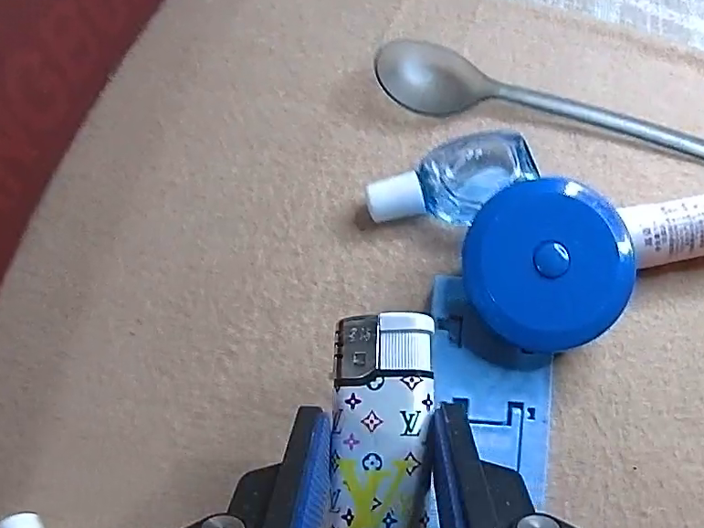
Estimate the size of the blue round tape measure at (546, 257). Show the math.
Actual span: about 4.8 cm
Edge pixels: (531, 180), (565, 349)
Span in the image = sqrt((565 - 531)^2 + (349 - 180)^2) = 172 px
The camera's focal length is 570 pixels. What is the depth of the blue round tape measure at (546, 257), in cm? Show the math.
Depth = focal length * actual span / span in the image = 570 * 4.8 / 172 = 15.9 cm
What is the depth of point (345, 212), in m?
0.189
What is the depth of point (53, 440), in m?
0.163
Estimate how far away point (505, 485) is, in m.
0.089
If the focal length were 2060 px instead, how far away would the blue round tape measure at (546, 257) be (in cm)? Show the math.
Depth = focal length * actual span / span in the image = 2060 * 4.8 / 172 = 57.5 cm
